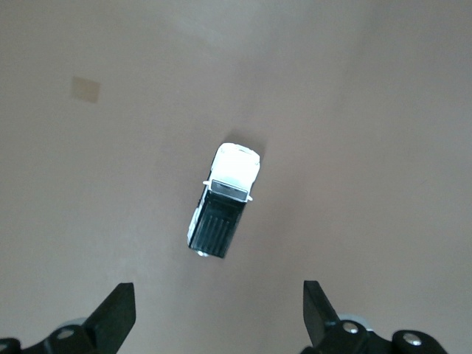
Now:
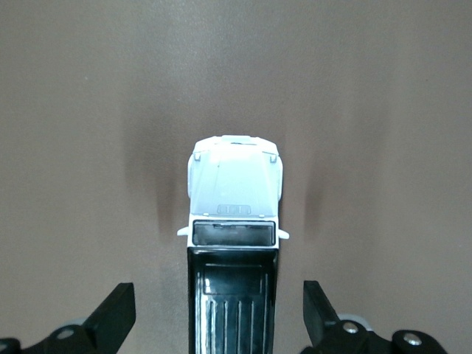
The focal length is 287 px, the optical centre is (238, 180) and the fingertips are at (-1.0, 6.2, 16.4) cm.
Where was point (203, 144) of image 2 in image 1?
[225, 145]
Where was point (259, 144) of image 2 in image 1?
[252, 154]
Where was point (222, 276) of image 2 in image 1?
[219, 206]
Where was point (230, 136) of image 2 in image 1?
[239, 146]
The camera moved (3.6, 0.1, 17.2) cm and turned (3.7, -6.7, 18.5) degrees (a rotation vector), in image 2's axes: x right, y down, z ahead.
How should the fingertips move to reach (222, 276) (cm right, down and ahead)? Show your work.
Match in image 1: (219, 206)
Lens distortion: small
Corrected for the turn = (219, 206) rotated by (-3.7, 6.7, -18.5) degrees = (264, 224)
Shift in y = 224 - 276 = -52 px
Pixels from centre = 224 - 180 = 44 px
Depth = (focal length × move down - pixels from centre × move ahead) / shift = (287 × 0.1 - 44 × 17.2) / (-52) = (28.7 - 756.8) / (-52) = -728.1 / (-52) = 14.0 cm
Right of the camera = (x - centre x) × depth / focal length = (222 - 238) × 14.0 / 287 = -0.8 cm
Down from the camera = (y - centre y) × depth / focal length = (276 - 180) × 14.0 / 287 = 4.7 cm
Offset = (right, down, depth) - fingertips = (-0.8, 4.7, 14.0) - (-1.0, 6.2, 16.4) = (0.2, -1.5, -2.4) cm
Is that point where the fingertips would close? maybe
